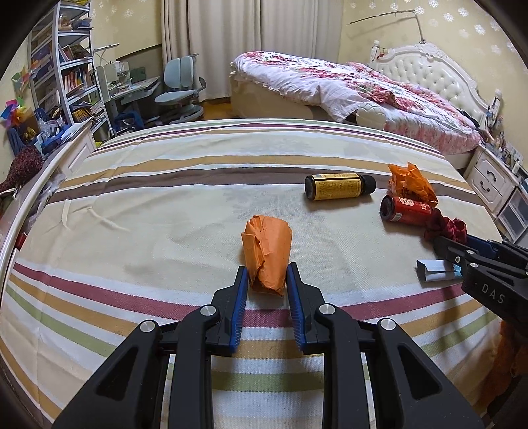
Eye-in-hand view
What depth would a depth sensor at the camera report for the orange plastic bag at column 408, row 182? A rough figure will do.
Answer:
6 in
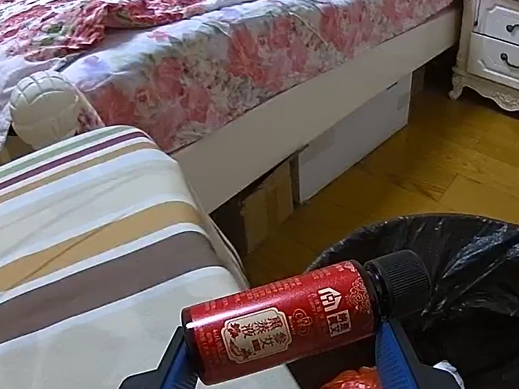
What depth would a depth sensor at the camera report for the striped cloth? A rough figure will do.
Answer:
7 in
